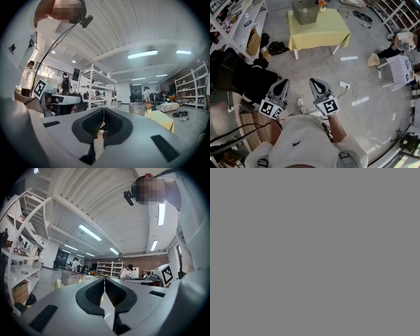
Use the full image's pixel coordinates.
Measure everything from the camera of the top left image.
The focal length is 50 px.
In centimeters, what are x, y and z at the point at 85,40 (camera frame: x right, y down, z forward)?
(-68.2, -161.7, 144.4)

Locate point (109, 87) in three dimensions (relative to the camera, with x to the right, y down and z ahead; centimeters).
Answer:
(37.9, 20.8, 327.3)

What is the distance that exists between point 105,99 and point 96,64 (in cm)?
192.1

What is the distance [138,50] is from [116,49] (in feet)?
3.376

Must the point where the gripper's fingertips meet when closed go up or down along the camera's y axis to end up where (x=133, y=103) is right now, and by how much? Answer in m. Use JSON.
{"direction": "down", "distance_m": 0.419}

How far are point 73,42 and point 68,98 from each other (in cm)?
228.2

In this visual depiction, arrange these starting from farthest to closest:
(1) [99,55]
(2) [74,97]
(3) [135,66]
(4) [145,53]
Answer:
1. (3) [135,66]
2. (1) [99,55]
3. (4) [145,53]
4. (2) [74,97]

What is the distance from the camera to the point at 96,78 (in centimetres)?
217.2

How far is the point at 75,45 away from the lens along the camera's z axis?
4.765 feet

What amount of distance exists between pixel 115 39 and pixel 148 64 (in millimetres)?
2784

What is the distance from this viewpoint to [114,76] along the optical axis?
171.06 inches

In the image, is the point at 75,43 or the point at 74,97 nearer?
the point at 74,97

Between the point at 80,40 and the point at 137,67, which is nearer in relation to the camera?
the point at 80,40

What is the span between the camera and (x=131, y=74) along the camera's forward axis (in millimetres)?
4221

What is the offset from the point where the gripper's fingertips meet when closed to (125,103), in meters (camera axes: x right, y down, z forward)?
(2.834, 2.520, 5.994)

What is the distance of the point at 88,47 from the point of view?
1741 mm

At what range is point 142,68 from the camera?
2.767m

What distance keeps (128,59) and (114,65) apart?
0.935 meters

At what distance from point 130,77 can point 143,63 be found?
8.110 ft

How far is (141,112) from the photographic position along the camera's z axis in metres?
0.649

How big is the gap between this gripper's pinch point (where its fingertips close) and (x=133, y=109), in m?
0.875

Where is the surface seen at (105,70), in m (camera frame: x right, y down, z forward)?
(0.053, -0.914, 3.334)

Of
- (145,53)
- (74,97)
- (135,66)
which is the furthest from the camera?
(135,66)

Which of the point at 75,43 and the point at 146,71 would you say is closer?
the point at 75,43

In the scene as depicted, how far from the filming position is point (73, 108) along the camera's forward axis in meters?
0.162

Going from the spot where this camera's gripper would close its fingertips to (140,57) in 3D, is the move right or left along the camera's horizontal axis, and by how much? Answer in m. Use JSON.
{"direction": "right", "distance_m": 1.949}

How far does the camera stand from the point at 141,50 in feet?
5.316
